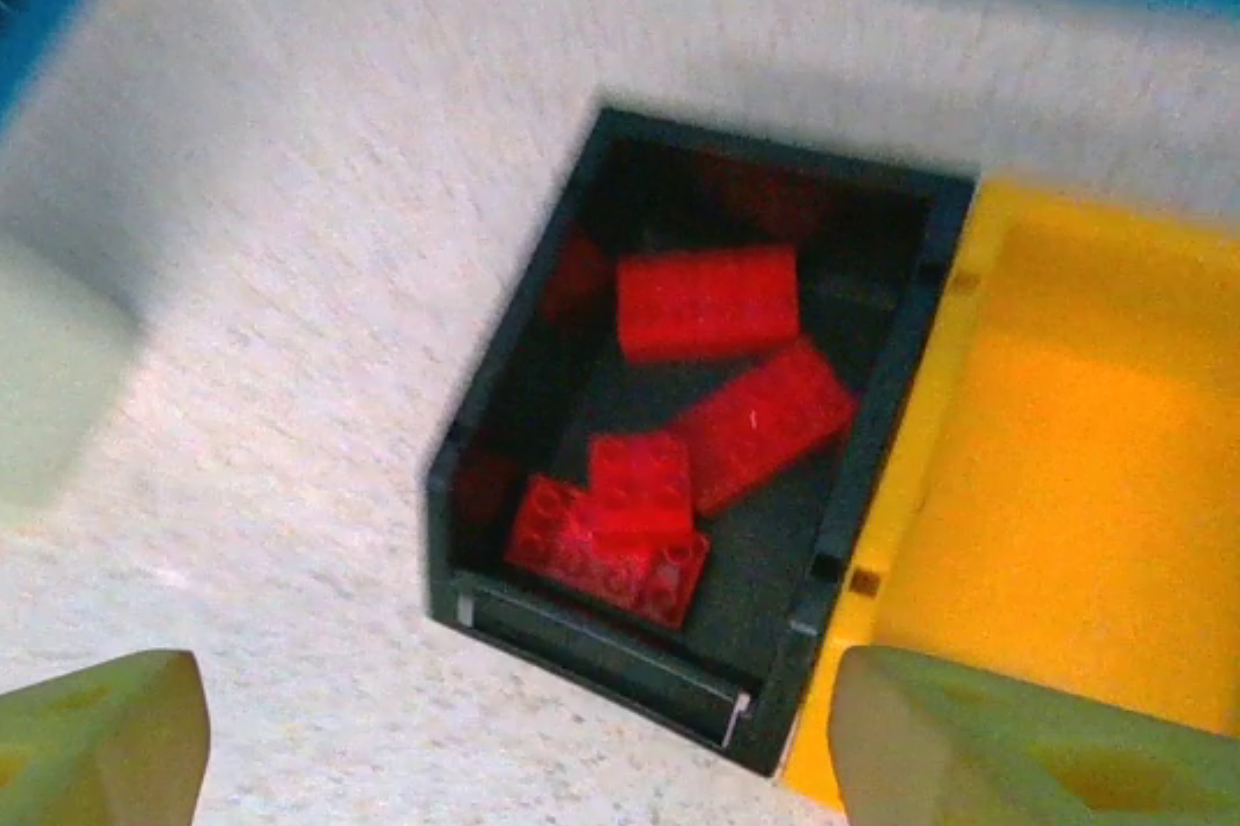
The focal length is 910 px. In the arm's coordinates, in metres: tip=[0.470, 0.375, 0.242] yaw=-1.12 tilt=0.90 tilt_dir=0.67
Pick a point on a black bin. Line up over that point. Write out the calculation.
Black bin: pixel (709, 422)
Spot straight below the gripper: (691, 731)
Offset right in the picture ≈ 0.014 m
Offset up in the picture ≈ 0.098 m
Picture right, in the arm's axes = (cos(yaw), sin(yaw)) = (cos(-1.12), sin(-1.12)) = (0.436, -0.900)
Picture up, in the arm's axes = (-sin(yaw), cos(yaw)) = (0.900, 0.436)
Move = offset right × picture right + offset up × picture up = 0.014 × (0.436, -0.900) + 0.098 × (0.900, 0.436) = (0.094, 0.030) m
Target = tip + move = (0.470, 0.375) + (0.094, 0.030) = (0.564, 0.405) m
Distance to move = √(0.094² + 0.030²) = 0.099 m
Lined up already (within 0.02 m)? 0.099 ≥ 0.02, so no
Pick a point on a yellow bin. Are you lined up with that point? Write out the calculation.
Yellow bin: pixel (1102, 468)
Spot straight below the gripper: (691, 731)
Offset right in the picture ≈ 0.136 m
Offset up in the picture ≈ 0.076 m
Picture right, in the arm's axes = (cos(yaw), sin(yaw)) = (cos(-1.12), sin(-1.12)) = (0.436, -0.900)
Picture up, in the arm's axes = (-sin(yaw), cos(yaw)) = (0.900, 0.436)
Move = offset right × picture right + offset up × picture up = 0.136 × (0.436, -0.900) + 0.076 × (0.900, 0.436) = (0.128, -0.089) m
Target = tip + move = (0.470, 0.375) + (0.128, -0.089) = (0.598, 0.286) m
Distance to move = √(0.128² + (-0.089)²) = 0.156 m
Lined up (within 0.02 m)? 0.156 ≥ 0.02, so no
